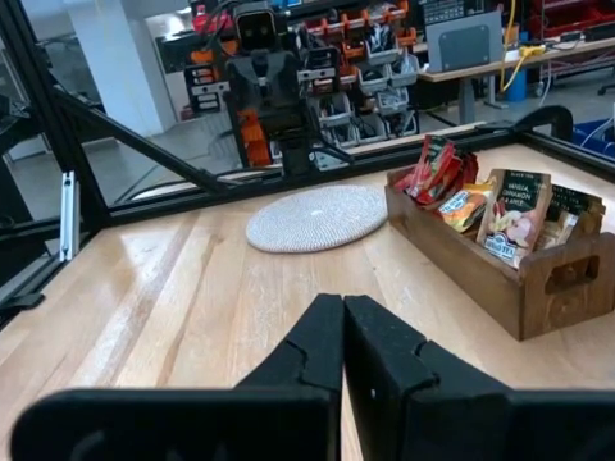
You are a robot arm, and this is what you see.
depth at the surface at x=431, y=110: 2.571 m.
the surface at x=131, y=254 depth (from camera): 0.579 m.
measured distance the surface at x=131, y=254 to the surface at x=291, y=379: 0.573 m.
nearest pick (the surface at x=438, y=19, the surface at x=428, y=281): The surface at x=428, y=281.
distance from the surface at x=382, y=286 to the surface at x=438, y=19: 2.074 m.
